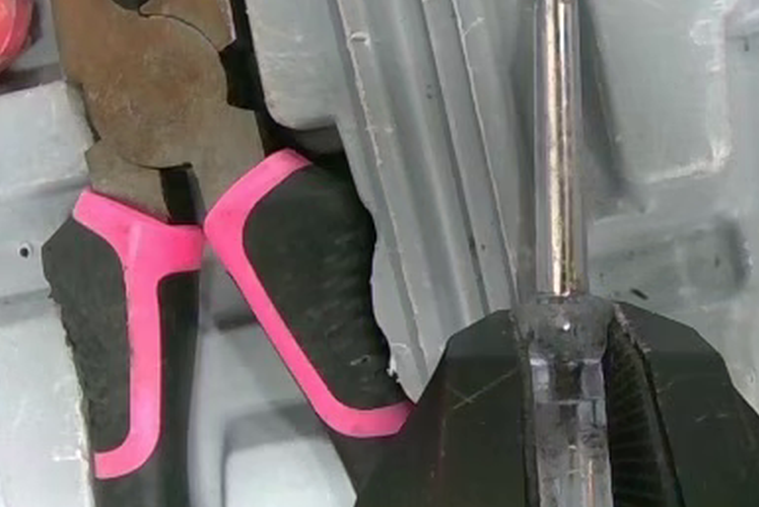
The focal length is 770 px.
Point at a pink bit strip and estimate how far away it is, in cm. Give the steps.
Pixel: (154, 251)
Opposite edges: (136, 211), (155, 443)
Apparent span = sqrt((155 - 136)^2 + (443 - 211)^2) = 233 px
Physical span ≈ 3.5 cm
Distance from the camera = focal length * physical span / apparent span = 770 * 3.5 / 233 = 11.6 cm
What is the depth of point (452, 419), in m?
0.073
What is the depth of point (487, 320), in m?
0.096
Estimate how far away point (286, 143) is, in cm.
11.2
